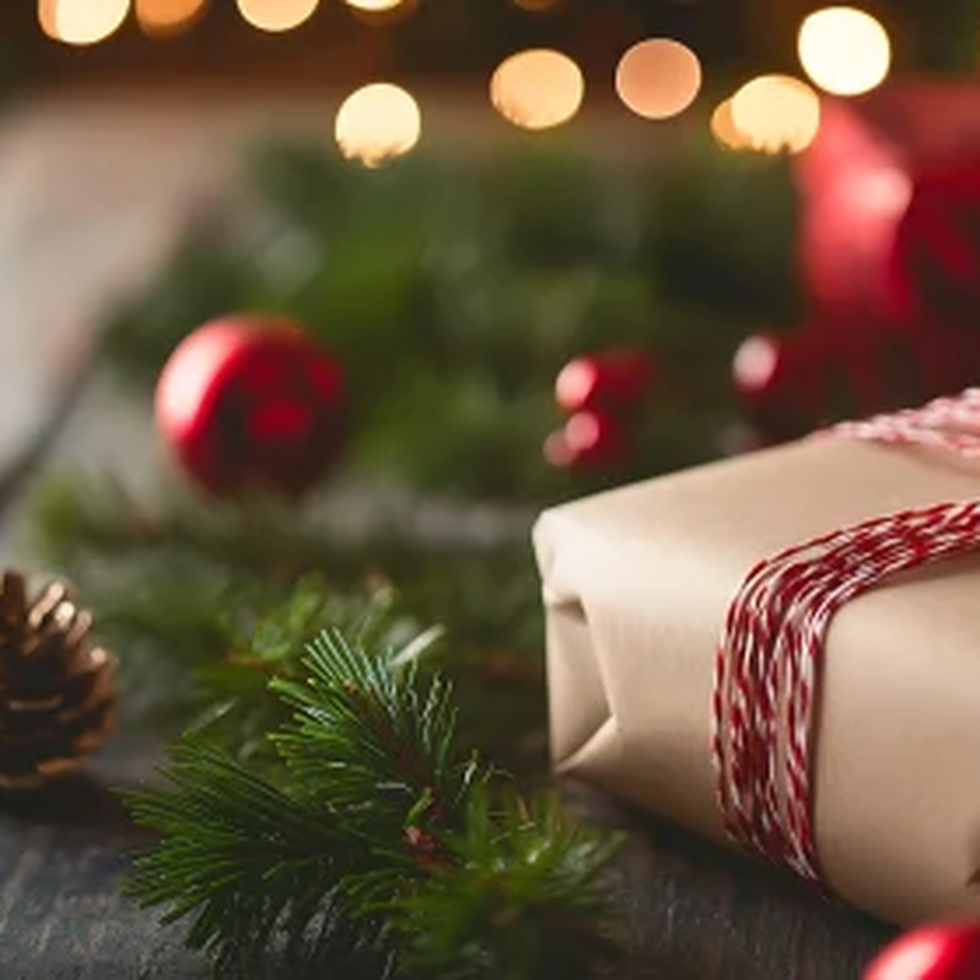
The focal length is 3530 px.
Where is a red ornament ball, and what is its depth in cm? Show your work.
Position in the image: (253, 407)
Endpoints: (162, 376), (348, 435)
Size in the image = sqrt((348 - 162)^2 + (435 - 376)^2) = 195 px
Real size ≈ 5.5 cm
Depth = focal length * real size / size in the image = 3530 * 5.5 / 195 = 99.6 cm
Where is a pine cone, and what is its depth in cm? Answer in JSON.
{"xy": [5, 687], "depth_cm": 85.1}
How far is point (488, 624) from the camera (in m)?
0.916
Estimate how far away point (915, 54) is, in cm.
133.9
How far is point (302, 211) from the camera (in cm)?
126.2
